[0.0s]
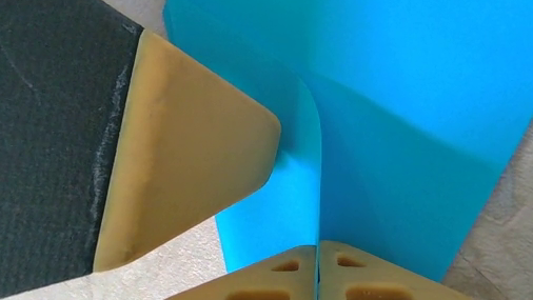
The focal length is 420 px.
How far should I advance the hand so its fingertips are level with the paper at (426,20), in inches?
Roughly 0.4 inches
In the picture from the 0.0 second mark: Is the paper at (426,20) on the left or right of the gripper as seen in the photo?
Right
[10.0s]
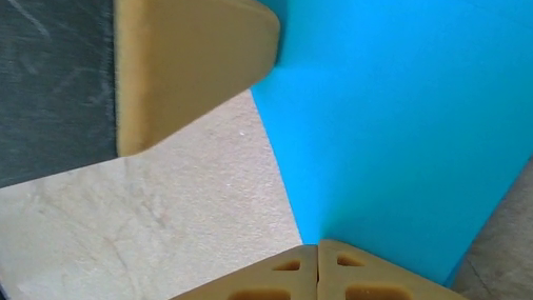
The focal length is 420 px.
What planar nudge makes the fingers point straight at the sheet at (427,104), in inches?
0.8 inches to the right, 1.5 inches up
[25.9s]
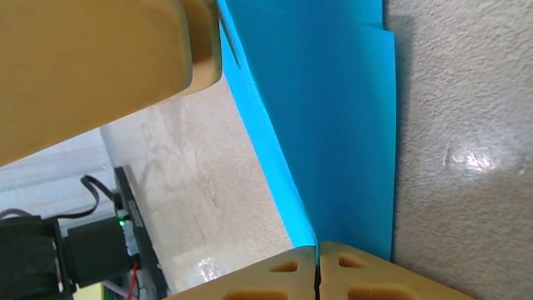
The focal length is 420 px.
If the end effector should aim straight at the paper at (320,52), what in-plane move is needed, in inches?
0.0 inches to the left, 1.9 inches up
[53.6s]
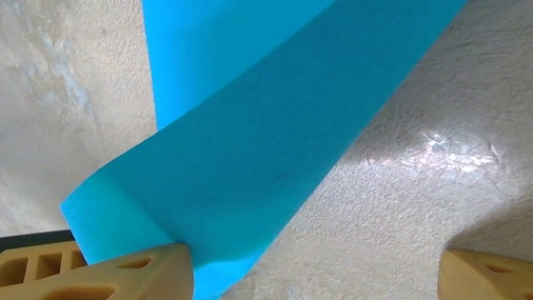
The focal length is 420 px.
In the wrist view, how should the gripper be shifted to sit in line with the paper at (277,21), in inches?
0.3 inches to the left, 2.1 inches up
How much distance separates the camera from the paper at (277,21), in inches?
Roughly 3.1 inches
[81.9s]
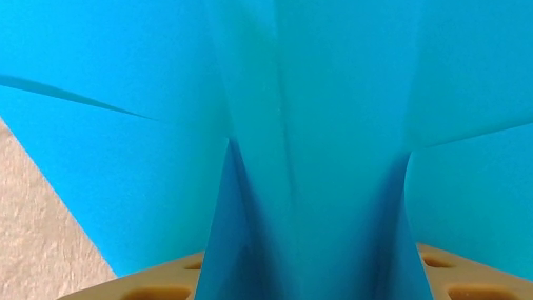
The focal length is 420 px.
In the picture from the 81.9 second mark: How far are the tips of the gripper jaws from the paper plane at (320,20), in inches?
Roughly 2.1 inches
